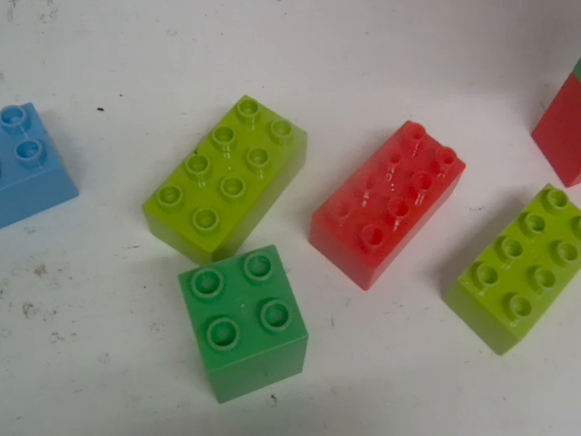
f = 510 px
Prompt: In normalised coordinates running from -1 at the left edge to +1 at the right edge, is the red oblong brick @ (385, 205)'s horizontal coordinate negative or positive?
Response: positive

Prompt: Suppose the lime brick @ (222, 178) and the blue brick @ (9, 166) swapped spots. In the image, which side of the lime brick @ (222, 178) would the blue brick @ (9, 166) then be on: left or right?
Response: right

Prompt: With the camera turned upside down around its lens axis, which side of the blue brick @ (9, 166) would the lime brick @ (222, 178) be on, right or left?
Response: left

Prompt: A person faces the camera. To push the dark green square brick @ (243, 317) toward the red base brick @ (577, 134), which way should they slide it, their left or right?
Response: left

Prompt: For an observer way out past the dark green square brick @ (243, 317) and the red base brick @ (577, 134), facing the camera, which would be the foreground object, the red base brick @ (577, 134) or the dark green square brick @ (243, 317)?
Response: the red base brick

